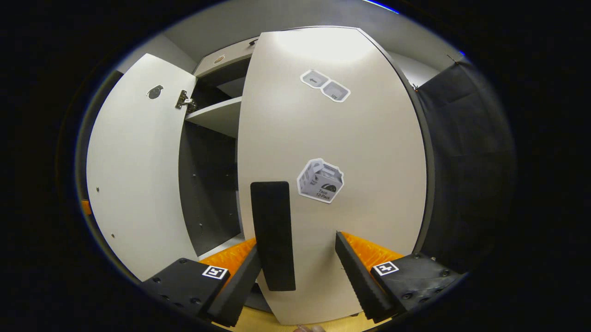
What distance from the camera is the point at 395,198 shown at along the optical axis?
141 mm

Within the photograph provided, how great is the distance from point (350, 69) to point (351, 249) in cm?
24.2

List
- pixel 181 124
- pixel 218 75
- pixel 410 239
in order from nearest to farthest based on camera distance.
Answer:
pixel 410 239
pixel 181 124
pixel 218 75

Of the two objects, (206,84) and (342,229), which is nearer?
(342,229)

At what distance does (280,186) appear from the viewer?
122 mm

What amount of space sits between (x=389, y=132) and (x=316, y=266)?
200mm

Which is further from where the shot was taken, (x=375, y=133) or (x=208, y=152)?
(x=208, y=152)

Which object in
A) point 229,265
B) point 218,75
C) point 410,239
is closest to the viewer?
point 229,265

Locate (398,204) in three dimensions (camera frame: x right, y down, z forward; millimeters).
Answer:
(121, 47, 141)

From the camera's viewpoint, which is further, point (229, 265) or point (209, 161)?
point (209, 161)

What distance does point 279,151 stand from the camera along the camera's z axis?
14.4cm

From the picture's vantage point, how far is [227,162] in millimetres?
499

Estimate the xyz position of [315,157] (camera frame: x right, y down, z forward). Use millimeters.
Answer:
(19, -14, 143)

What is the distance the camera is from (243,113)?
148 mm

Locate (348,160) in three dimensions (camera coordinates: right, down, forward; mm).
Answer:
(53, -11, 143)

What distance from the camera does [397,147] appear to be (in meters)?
0.14

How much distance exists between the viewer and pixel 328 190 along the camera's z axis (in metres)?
0.14

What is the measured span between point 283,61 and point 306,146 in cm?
14.8

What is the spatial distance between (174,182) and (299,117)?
0.33 m

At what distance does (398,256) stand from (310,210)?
0.321 ft

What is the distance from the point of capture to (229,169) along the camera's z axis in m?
0.51

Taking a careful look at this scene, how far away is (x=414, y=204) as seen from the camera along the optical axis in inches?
5.53

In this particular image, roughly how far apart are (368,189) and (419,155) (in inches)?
3.86
